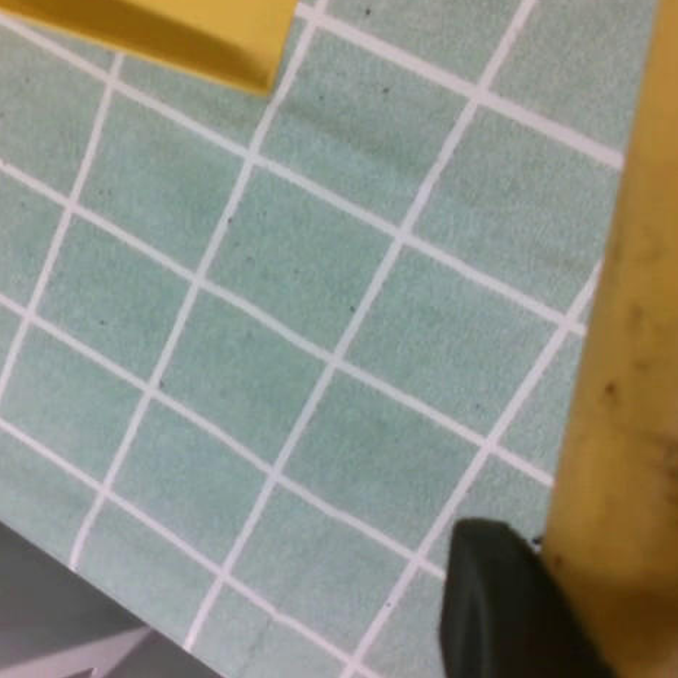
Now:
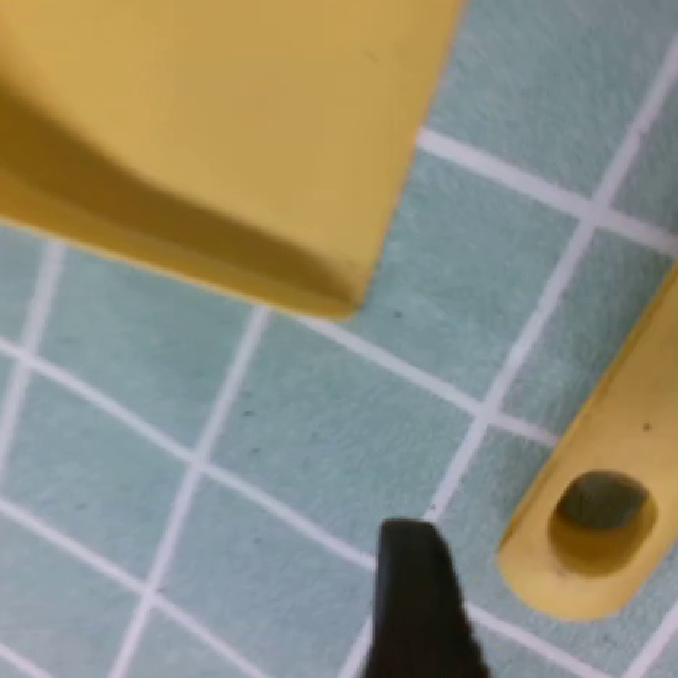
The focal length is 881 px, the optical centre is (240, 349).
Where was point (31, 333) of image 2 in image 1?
[76, 186]
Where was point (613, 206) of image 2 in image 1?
[491, 90]
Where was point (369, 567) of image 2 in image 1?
[313, 360]
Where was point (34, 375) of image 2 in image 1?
[74, 218]
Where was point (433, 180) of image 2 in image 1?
[372, 72]
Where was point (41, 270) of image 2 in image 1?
[88, 136]
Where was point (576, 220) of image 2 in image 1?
[464, 101]
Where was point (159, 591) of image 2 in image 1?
[159, 386]
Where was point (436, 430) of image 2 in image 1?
[365, 254]
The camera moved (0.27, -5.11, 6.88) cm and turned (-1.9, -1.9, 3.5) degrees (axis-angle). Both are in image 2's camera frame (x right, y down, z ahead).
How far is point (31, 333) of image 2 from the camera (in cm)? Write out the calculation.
In image 1: (76, 186)
Lens distortion: small
With the camera's turn undone = (76, 186) rotated by (1.9, 1.9, -3.5) degrees = (95, 166)
Parallax in y = 166 - 333 = -167 px
Pixels from centre = 166 - 349 = -183 px
Depth = (focal length × move down - pixels from centre × move ahead) / parallax = (881 × (-5.11) - (-183) × 6.88) / (-167) = (-4501.91 - (-1259.04)) / (-167) = -3242.87 / (-167) = 19.4 cm
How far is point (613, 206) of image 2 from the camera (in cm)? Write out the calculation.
In image 1: (491, 90)
Lens distortion: small
With the camera's turn undone = (491, 90) rotated by (1.9, 1.9, -3.5) degrees = (508, 39)
Parallax in y = 39 - 206 = -167 px
Pixels from centre = 39 - 349 = -310 px
Depth = (focal length × move down - pixels from centre × move ahead) / parallax = (881 × (-5.11) - (-310) × 6.88) / (-167) = (-4501.91 - (-2132.8)) / (-167) = -2369.11 / (-167) = 14.2 cm
